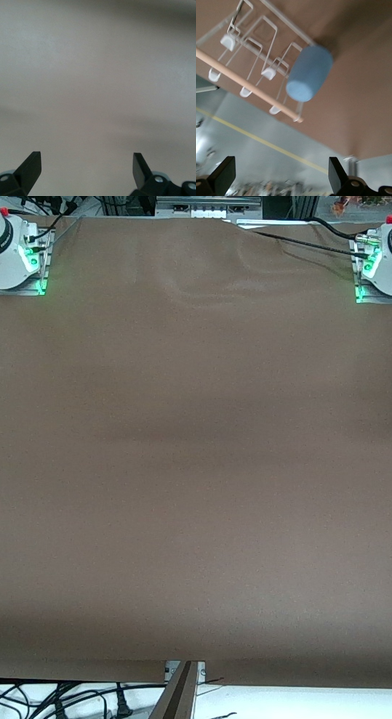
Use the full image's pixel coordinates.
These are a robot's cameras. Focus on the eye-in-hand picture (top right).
For alignment with the light-blue cup at pixel [308, 73], is a left correction of the hand required?
A: Yes
B: No
B
Give the along-axis distance from the fingertip plane to the light-blue cup at pixel [308, 73].
A: 14 centimeters
B: 31 centimeters
A
vertical distance from gripper axis to the light-blue cup at pixel [308, 73] (gripper frame)?
A: up by 10 centimeters
B: down by 10 centimeters
A
